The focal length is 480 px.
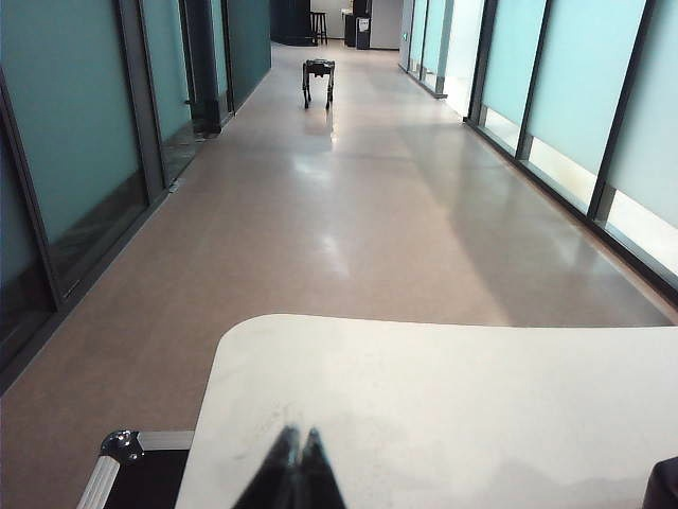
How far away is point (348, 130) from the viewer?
421.0 cm

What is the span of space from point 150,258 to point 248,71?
136.93 inches

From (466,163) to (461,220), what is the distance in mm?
1059

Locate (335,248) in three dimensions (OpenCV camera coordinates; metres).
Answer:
(-0.059, -0.034, 2.234)

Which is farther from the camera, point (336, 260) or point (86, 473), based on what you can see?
point (336, 260)

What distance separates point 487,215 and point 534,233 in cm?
28.6

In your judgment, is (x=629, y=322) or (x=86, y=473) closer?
(x=86, y=473)

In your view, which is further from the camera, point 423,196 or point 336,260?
point 423,196

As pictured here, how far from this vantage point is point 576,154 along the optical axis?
105.72 inches

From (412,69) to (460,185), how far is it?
4.11 metres

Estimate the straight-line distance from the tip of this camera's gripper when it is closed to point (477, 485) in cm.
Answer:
22.7

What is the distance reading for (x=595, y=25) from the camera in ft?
8.12

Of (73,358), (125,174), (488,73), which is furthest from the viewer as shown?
(488,73)

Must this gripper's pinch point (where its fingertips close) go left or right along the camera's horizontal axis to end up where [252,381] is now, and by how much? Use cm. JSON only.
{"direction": "left", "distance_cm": 6.0}

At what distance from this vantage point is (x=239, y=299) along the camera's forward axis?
182.7cm

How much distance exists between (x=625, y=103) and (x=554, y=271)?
87.7 centimetres

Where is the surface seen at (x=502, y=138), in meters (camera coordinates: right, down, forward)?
(1.216, -0.924, 3.794)

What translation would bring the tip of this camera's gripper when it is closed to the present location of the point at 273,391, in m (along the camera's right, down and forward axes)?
(-0.044, 0.059, 0.249)

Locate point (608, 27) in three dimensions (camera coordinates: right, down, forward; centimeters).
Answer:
(128.2, -112.6, 237.3)

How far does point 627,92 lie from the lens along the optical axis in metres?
2.23

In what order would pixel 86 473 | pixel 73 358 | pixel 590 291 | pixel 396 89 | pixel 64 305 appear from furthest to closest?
pixel 396 89 > pixel 590 291 > pixel 64 305 > pixel 73 358 > pixel 86 473

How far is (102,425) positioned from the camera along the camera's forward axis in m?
1.27

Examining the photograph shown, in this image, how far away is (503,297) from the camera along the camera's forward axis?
191.0 cm

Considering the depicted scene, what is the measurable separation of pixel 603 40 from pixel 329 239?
1.69 meters

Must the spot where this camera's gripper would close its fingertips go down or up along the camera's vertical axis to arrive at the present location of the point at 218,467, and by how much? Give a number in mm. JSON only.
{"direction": "down", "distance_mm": 87}

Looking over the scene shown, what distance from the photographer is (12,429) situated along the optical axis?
1242 millimetres

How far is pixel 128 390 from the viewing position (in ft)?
4.54
